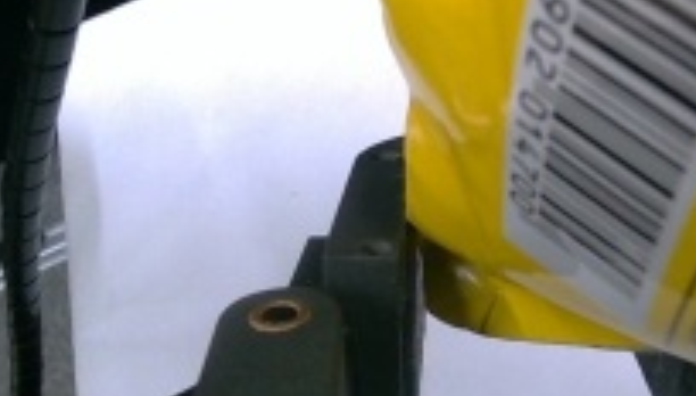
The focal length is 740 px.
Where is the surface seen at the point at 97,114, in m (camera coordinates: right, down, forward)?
(-0.114, -0.039, 0.365)

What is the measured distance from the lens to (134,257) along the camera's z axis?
29.9cm

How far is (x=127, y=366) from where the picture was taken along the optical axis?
266mm

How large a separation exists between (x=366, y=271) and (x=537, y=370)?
14.9 centimetres

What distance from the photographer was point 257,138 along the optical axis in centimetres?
31.8

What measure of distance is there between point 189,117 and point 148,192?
41 mm

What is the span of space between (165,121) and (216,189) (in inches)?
2.22

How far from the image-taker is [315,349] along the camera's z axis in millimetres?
70

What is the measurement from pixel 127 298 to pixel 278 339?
227mm

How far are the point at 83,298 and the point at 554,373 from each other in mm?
177

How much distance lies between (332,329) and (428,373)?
160 millimetres

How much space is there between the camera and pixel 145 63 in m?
0.38

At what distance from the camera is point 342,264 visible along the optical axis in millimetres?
82

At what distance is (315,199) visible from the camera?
0.28m

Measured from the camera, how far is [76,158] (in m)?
0.35

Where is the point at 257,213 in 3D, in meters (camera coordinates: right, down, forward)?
(-0.033, 0.005, 0.291)

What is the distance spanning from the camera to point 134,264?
29.6cm

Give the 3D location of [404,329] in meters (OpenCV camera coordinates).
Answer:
(0.006, 0.014, 0.082)
